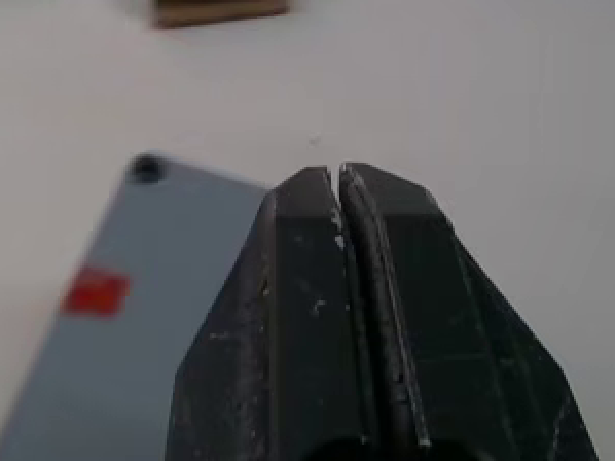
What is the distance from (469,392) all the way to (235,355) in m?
0.019

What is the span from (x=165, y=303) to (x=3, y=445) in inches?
1.45

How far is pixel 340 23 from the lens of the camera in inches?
10.31

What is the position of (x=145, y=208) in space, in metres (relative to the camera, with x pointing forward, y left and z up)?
(0.163, 0.033, 0.004)

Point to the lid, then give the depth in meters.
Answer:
(110, 346), 0.149 meters

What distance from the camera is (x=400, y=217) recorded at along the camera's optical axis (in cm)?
7.8

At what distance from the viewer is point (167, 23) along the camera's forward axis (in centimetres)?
25.1

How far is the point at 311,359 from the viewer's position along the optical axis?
0.065 metres

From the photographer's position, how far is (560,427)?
66 mm

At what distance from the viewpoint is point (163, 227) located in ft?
0.529

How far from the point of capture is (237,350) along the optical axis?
0.224ft

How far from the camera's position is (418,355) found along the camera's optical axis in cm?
6.6

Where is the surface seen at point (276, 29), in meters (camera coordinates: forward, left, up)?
(0.258, 0.010, 0.065)
